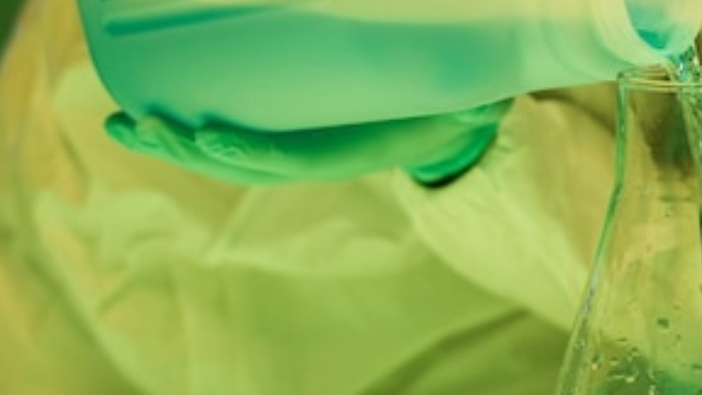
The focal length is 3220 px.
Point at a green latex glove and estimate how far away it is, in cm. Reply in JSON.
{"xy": [320, 145], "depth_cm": 145.7}
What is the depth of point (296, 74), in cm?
138.7
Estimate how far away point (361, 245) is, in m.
1.664
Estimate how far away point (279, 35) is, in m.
1.381
